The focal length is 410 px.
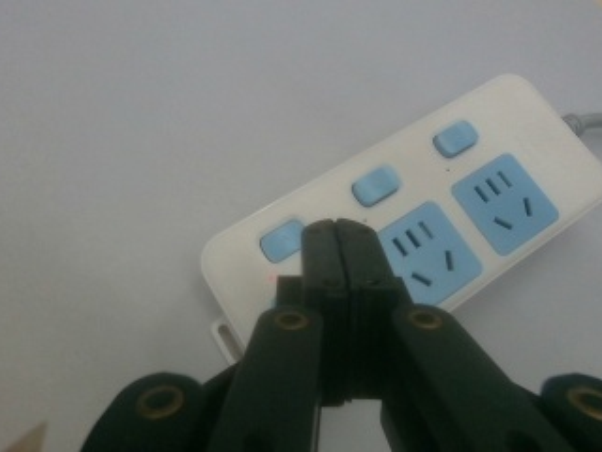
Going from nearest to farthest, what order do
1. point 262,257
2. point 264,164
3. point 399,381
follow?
point 399,381 → point 262,257 → point 264,164

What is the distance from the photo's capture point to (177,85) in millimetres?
204

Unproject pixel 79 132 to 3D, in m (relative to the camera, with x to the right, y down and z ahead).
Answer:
(-0.105, -0.044, 0.192)

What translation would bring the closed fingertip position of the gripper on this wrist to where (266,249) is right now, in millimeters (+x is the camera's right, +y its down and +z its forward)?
(-21, 2, 40)

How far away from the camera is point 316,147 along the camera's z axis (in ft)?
0.66

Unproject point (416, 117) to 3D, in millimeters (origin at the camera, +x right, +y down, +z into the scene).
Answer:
(59, -55, 209)

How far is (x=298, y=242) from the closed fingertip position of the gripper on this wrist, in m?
0.04

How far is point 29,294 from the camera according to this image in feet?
0.55

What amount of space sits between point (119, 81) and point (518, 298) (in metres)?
0.22

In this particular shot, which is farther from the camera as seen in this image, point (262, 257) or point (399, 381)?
point (262, 257)

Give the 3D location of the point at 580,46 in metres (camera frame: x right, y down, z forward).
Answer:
(0.159, -0.102, 0.232)

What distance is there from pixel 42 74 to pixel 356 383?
0.693 ft

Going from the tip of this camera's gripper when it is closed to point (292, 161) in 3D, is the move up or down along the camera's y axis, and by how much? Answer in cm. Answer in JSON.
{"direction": "up", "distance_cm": 3.8}

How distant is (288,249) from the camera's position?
153 mm

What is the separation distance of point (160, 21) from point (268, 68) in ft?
0.21

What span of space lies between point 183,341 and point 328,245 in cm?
9.6

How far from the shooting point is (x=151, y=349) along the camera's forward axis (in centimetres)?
16.7

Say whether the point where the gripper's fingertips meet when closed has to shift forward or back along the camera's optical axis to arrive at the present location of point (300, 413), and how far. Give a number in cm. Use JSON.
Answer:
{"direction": "back", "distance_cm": 6.0}

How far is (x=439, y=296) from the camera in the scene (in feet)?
0.50

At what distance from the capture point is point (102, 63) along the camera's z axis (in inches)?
8.05

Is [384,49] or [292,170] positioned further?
[384,49]

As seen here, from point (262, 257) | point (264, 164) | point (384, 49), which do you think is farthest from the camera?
point (384, 49)

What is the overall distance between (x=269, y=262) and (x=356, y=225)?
0.141 ft

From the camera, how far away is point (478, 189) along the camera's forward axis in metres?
0.17

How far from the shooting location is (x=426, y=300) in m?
0.15

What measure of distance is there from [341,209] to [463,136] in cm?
6.2
